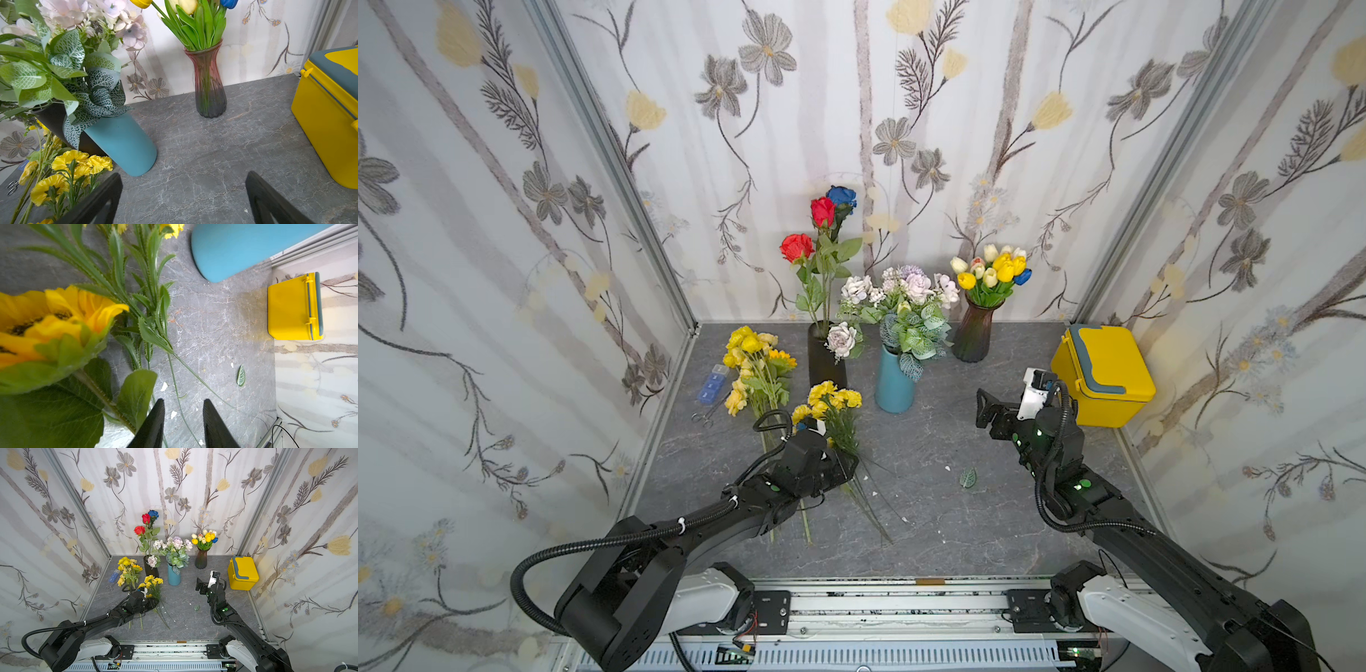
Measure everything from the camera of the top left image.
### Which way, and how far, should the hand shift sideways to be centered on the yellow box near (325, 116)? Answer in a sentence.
The side-to-side move that centers the gripper on the yellow box near (325, 116) is 27.9cm to the right.

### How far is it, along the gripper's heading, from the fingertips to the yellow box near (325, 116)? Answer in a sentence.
Depth-wise, along the approach, the yellow box near (325, 116) lies in front of the fingers by 15.3cm.

